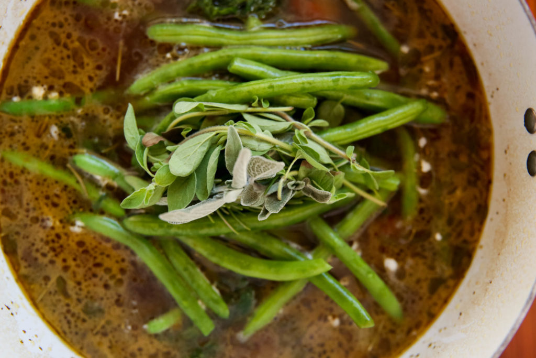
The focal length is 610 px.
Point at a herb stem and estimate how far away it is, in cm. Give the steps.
Location: (363, 193)
Edges: (342, 181), (385, 205)
Size in the image = √((385 − 342)² + (205 − 181)²) = 49 px
Real size ≈ 2.5 cm
Distance = focal length × real size ÷ size in the image = 610 × 2.5 ÷ 49 = 31.1 cm
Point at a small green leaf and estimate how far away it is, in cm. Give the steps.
Location: (207, 173)
Edges: (199, 199), (215, 147)
Size in the image = √((215 − 199)² + (199 − 147)²) = 54 px
Real size ≈ 2.4 cm
Distance = focal length × real size ÷ size in the image = 610 × 2.4 ÷ 54 = 27.1 cm
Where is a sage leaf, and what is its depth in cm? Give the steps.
Location: (199, 208)
Edges: (160, 219), (241, 191)
Size in the image = √((241 − 160)² + (219 − 191)²) = 86 px
Real size ≈ 3.6 cm
Distance = focal length × real size ÷ size in the image = 610 × 3.6 ÷ 86 = 25.5 cm
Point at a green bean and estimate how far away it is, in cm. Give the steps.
Location: (259, 55)
Edges: (128, 89), (383, 62)
Size in the image = √((383 − 128)² + (89 − 62)²) = 256 px
Real size ≈ 12.8 cm
Distance = focal length × real size ÷ size in the image = 610 × 12.8 ÷ 256 = 30.5 cm
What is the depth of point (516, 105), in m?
0.304
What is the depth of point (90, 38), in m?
0.312
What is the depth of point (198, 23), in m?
0.314
